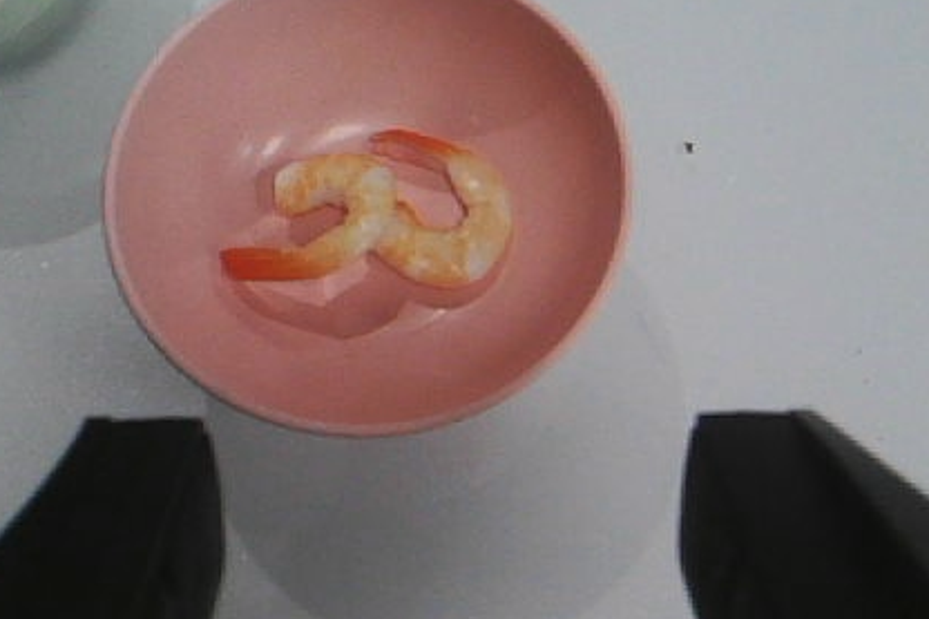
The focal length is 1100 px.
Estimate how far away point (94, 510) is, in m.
0.095
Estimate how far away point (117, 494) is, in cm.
9.7
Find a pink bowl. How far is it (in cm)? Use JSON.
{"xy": [327, 52], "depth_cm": 32.3}
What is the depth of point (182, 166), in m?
0.307
